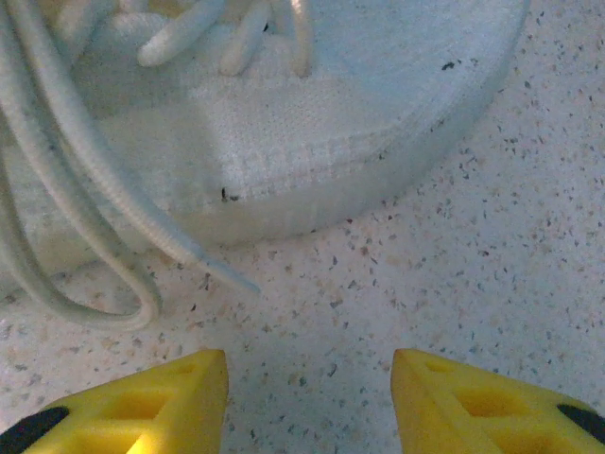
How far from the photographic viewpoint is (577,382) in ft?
0.480

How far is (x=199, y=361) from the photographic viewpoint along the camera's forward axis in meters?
0.083

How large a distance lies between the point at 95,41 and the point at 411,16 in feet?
0.311

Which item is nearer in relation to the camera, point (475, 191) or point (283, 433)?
point (283, 433)

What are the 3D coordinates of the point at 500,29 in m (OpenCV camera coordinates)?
(0.065, -0.066, 0.120)

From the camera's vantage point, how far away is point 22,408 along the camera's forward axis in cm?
10.2

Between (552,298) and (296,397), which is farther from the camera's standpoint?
(552,298)

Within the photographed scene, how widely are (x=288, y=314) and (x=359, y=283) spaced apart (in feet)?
0.089

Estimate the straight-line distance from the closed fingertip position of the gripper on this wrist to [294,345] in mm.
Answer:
29

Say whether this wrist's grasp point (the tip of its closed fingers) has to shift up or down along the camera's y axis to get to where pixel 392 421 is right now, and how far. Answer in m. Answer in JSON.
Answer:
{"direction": "down", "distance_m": 0.031}

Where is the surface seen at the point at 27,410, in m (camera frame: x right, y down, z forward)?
(-0.077, 0.050, 0.102)

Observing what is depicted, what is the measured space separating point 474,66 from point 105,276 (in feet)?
0.431

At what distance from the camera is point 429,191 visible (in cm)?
14.0

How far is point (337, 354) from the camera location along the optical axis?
0.408ft

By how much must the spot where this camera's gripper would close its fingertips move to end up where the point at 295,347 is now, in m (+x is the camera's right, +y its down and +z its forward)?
(-0.004, 0.004, 0.028)

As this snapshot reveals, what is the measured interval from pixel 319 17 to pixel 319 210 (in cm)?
5.6

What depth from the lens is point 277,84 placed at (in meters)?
0.092

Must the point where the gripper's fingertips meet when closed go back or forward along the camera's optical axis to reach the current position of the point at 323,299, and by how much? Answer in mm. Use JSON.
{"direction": "forward", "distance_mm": 33}

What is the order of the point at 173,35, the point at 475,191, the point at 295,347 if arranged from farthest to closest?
the point at 475,191, the point at 295,347, the point at 173,35

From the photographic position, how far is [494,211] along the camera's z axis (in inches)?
5.76

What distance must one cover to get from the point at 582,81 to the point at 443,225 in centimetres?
10.1

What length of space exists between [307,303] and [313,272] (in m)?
0.010

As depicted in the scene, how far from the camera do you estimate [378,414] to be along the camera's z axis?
4.94 inches

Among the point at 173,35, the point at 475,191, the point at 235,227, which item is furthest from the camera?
the point at 475,191

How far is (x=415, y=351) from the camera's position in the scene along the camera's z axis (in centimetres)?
8.8

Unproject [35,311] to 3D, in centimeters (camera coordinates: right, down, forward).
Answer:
(-7.7, 2.3, 10.5)
